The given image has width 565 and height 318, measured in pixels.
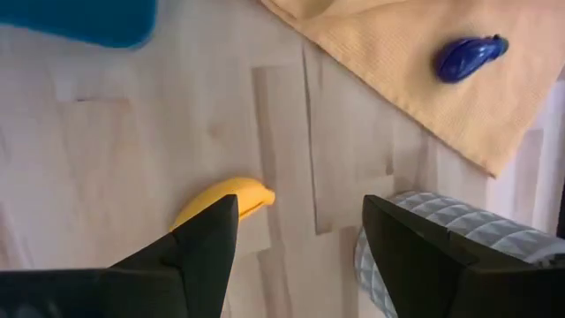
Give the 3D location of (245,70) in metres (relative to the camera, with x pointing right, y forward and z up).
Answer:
(-0.027, 0.219, 0.067)

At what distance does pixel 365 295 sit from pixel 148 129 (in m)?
0.263

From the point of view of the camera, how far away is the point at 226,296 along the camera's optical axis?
0.250 metres

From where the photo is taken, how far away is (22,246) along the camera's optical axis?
0.195 meters

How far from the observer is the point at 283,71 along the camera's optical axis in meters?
0.229

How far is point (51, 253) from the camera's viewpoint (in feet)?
0.660

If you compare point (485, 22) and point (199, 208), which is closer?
point (199, 208)

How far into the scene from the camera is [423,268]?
2.84 inches

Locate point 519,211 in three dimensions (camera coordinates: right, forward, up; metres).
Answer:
(0.296, 0.354, -0.067)

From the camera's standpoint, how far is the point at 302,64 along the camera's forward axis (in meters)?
0.232

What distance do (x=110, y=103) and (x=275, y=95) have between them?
11.8 cm

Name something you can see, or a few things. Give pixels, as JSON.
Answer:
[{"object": "banana", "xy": [243, 192]}]

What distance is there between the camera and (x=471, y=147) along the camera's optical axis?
303 mm

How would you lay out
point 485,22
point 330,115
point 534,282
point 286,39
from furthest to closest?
point 485,22
point 330,115
point 286,39
point 534,282

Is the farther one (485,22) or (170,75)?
(485,22)

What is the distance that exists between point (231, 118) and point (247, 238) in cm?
10.3

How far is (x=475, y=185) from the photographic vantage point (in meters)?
0.321

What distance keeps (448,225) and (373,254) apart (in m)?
0.154
